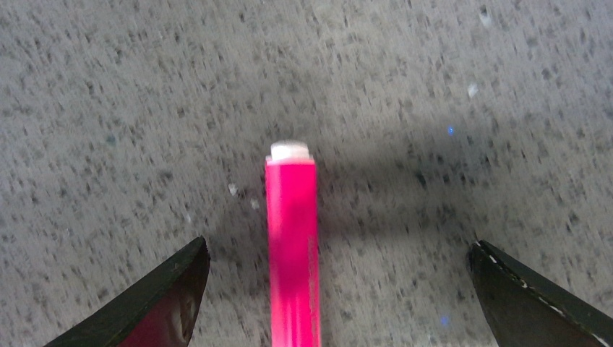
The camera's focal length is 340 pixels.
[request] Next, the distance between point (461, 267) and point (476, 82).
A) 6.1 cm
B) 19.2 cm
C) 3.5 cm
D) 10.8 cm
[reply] A) 6.1 cm
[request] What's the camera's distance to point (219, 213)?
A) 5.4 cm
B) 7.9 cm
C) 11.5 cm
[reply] C) 11.5 cm
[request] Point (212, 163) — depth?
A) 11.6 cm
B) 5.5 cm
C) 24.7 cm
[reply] A) 11.6 cm
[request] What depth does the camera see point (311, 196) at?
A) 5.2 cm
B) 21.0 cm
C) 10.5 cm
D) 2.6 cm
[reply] C) 10.5 cm
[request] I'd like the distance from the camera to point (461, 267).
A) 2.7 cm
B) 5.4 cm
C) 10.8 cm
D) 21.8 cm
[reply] C) 10.8 cm
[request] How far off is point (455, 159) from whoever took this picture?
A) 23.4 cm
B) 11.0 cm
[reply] B) 11.0 cm
